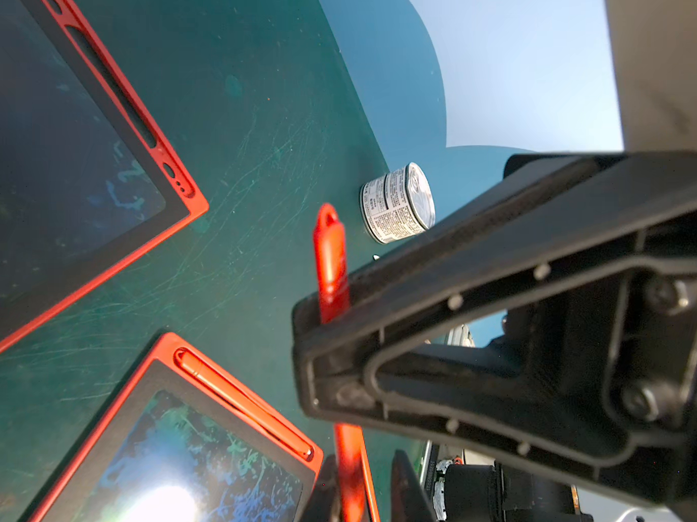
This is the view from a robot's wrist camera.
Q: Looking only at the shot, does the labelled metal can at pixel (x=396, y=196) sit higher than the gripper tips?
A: Yes.
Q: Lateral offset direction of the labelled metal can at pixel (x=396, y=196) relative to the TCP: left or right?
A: Right.
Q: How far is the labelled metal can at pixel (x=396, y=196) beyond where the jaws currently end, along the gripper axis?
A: About 11.1 inches.
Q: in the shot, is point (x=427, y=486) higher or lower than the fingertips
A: Lower.
